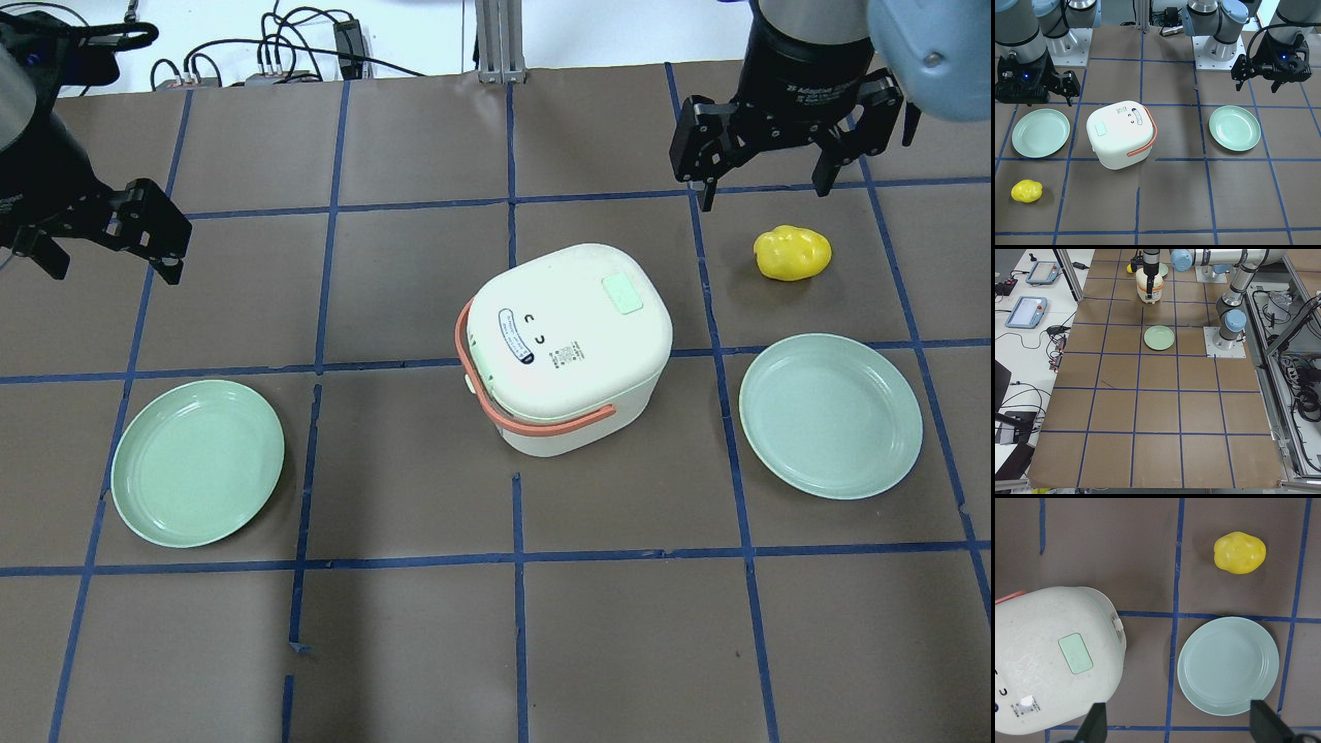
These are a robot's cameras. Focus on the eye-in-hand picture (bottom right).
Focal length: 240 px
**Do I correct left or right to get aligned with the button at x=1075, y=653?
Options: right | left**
left

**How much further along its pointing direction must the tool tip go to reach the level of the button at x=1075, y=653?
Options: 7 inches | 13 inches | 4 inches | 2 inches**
4 inches

